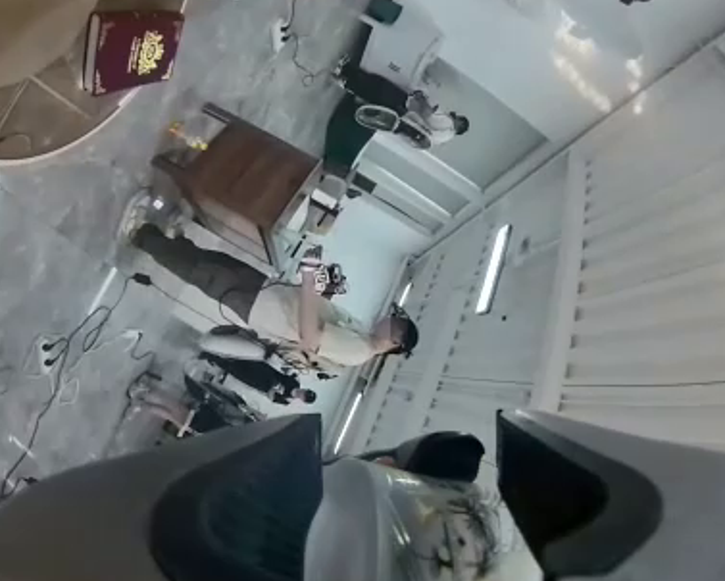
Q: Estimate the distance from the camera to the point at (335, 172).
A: 4.46 m
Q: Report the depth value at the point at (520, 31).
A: 1.95 m
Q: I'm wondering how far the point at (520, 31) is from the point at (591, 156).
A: 1.60 m
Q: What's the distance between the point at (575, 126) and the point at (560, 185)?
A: 0.76 m
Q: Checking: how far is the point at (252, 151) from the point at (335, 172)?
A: 3.29 m
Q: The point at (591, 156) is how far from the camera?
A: 2.46 m
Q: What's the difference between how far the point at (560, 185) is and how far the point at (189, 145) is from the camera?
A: 1.53 m
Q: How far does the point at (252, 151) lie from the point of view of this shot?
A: 1.39 m
